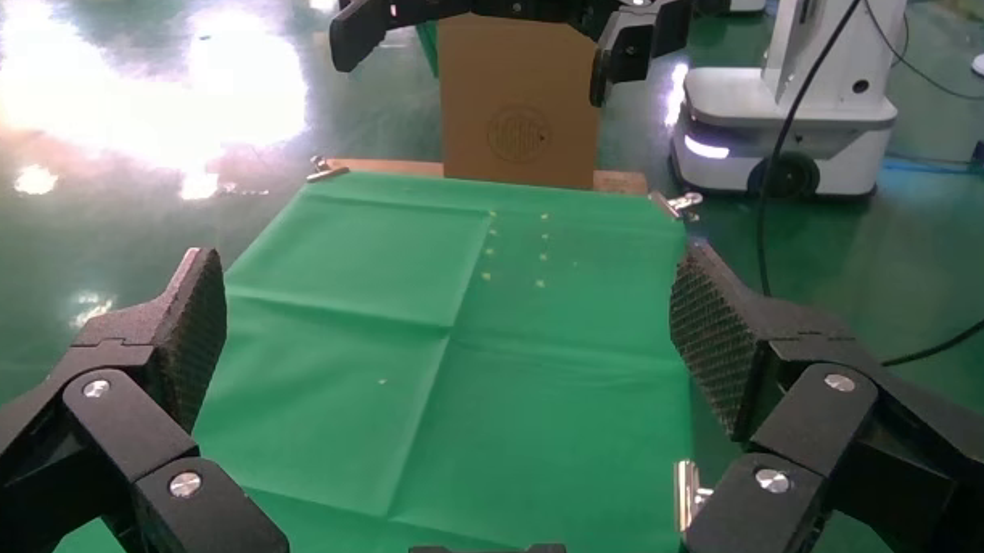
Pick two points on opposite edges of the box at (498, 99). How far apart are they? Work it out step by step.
True span ≈ 30.9 cm
Edges: (441, 95), (593, 106)
Span in the image = √((593 - 441)² + (106 - 95)²) = 152 px
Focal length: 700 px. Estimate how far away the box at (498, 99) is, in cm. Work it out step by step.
Distance from the camera = focal length × true span / span in the image = 700 × 30.9 / 152 = 142.3 cm
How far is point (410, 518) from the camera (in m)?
0.57
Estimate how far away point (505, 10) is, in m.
0.29
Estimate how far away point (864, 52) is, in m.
1.67
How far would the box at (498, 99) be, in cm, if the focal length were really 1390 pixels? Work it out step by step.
Distance from the camera = focal length × true span / span in the image = 1390 × 30.9 / 152 = 282.6 cm
